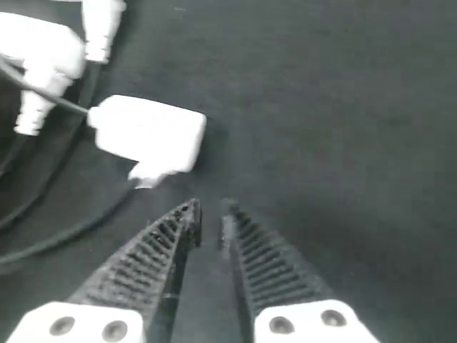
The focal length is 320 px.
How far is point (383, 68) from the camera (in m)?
0.188
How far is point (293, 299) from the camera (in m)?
0.084
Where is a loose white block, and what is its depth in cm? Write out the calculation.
Position in the image: (151, 134)
Opposite edges: (95, 131), (197, 157)
Apparent size = √((197 − 95)² + (157 − 131)²) = 105 px
True size ≈ 5.3 cm
Depth = focal length × true size / apparent size = 320 × 5.3 / 105 = 16.2 cm
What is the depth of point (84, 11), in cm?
17.8
